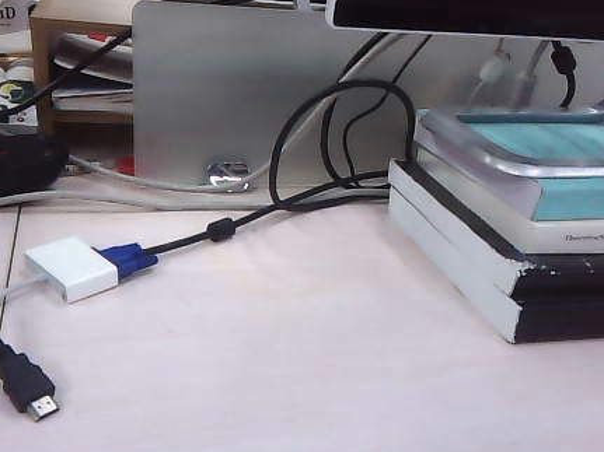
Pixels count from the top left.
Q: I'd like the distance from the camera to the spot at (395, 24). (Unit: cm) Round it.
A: 41 cm
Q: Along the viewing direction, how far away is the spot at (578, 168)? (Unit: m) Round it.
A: 0.45 m
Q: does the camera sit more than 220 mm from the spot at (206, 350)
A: yes
